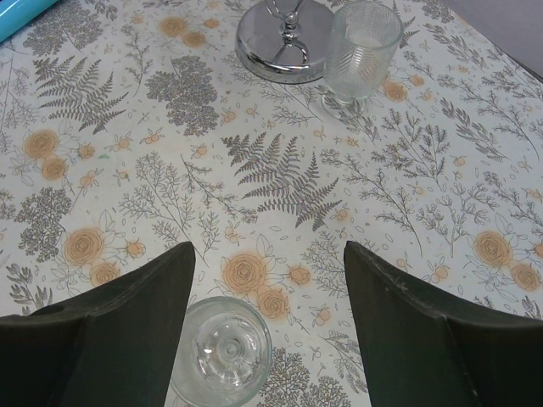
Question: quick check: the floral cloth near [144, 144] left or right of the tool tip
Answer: Left

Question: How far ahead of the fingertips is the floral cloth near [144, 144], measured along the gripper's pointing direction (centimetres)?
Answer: 22.8 cm

